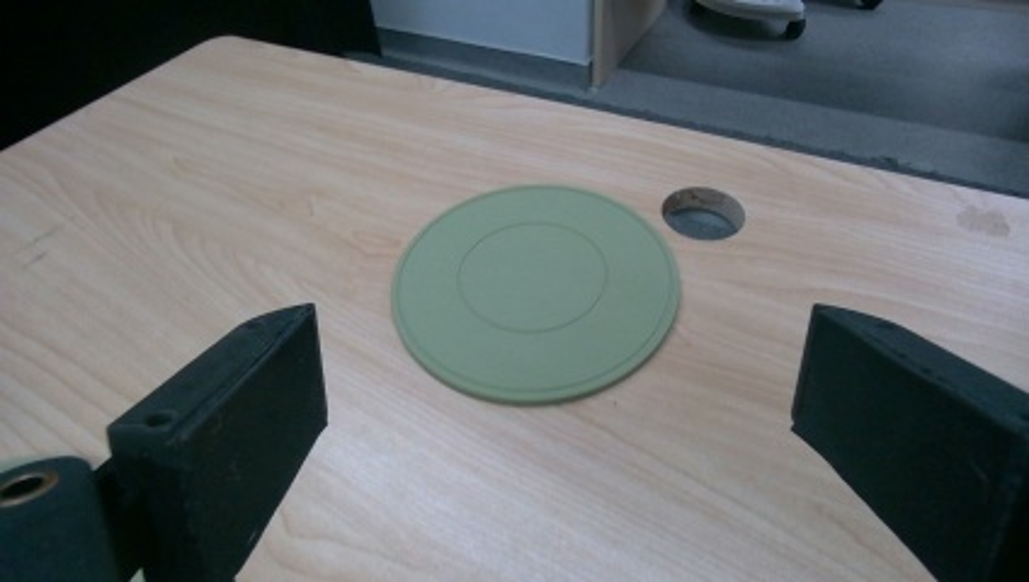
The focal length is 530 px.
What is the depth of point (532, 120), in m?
0.409
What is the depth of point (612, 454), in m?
0.232
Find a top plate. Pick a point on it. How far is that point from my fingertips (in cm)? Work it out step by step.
Where the fingertips would meet: pixel (555, 321), depth ≈ 11.2 cm
Top plate: pixel (537, 277), depth ≈ 29.9 cm
Ahead = object depth − fingertip depth = 29.9 − 11.2 = 18.7 cm
Right of the fingertips ≈ 0.5 cm
Down from the fingertips ≈ -1.4 cm
Straight-line distance = √(ahead² + right² + down²) = √(18.7² + 0.5² + (-1.4)²) = 18.8 cm
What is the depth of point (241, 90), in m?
0.480
